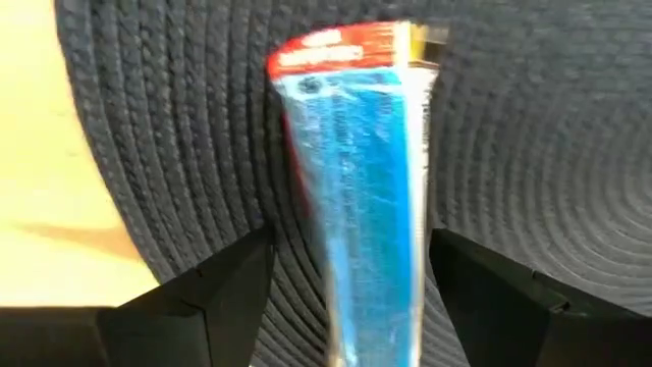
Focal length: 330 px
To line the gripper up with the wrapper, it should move 0.4 cm to the left and 5.4 cm up.
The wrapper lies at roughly 7.2 cm from the camera.
